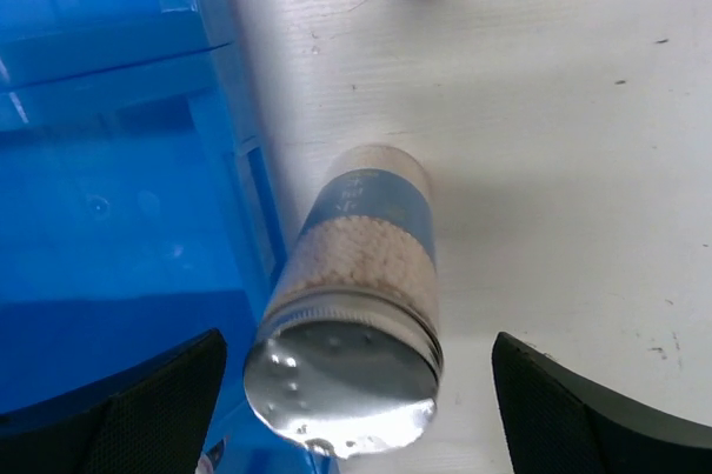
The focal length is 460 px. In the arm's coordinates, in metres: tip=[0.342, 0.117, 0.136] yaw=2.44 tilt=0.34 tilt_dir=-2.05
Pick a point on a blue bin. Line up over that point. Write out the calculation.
Blue bin: pixel (118, 177)
Going straight down, the gripper lands at: (357, 340)
Error right in the image ≈ -0.150 m
Error up in the image ≈ 0.010 m
Image right, in the arm's axes = (cos(yaw), sin(yaw)) = (cos(2.44), sin(2.44)) = (-0.764, 0.645)
Image up, in the arm's axes = (-sin(yaw), cos(yaw)) = (-0.645, -0.764)
Move = error right × image right + error up × image up = -0.150 × (-0.764, 0.645) + 0.010 × (-0.645, -0.764) = (0.108, -0.104) m
Goal = tip + move = (0.342, 0.117) + (0.108, -0.104) = (0.450, 0.013) m
Length of the move = √(0.108² + (-0.104)²) = 0.150 m
Lined up already (within 0.02 m)? 0.150 ≥ 0.02, so no
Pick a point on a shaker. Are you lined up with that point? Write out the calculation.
Shaker: pixel (360, 293)
Going straight down, the gripper lands at: (357, 340)
Error right in the image ≈ 0.003 m
Error up in the image ≈ 0.026 m
Image right, in the arm's axes = (cos(yaw), sin(yaw)) = (cos(2.44), sin(2.44)) = (-0.764, 0.645)
Image up, in the arm's axes = (-sin(yaw), cos(yaw)) = (-0.645, -0.764)
Move = error right × image right + error up × image up = 0.003 × (-0.764, 0.645) + 0.026 × (-0.645, -0.764) = (-0.019, -0.018) m
Goal = tip + move = (0.342, 0.117) + (-0.019, -0.018) = (0.323, 0.099) m
Length of the move = √((-0.019)² + (-0.018)²) = 0.026 m
Lined up (within 0.02 m)? 0.026 ≥ 0.02, so no
